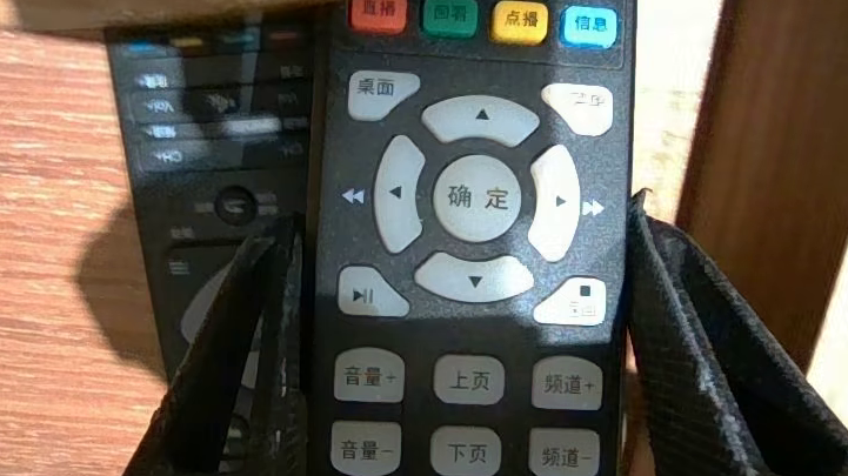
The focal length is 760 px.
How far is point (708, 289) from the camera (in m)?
0.09
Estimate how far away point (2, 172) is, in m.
0.18
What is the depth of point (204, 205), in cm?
17.2
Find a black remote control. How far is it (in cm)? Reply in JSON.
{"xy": [462, 387], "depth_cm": 9.2}
